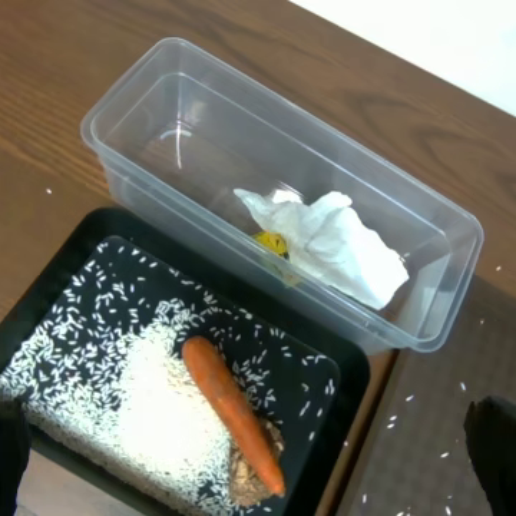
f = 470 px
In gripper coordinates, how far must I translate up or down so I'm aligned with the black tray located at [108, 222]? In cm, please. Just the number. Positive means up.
-7.8
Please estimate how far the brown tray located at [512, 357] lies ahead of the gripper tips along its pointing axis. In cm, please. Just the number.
29.4
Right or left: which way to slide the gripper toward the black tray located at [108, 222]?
left
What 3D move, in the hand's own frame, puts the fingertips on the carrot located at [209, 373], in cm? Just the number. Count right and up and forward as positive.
[-3.1, -16.7, 21.4]
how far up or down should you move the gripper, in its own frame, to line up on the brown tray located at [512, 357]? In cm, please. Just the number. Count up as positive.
-21.4
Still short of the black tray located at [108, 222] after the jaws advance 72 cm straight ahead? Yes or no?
No
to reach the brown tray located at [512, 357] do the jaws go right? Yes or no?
Yes
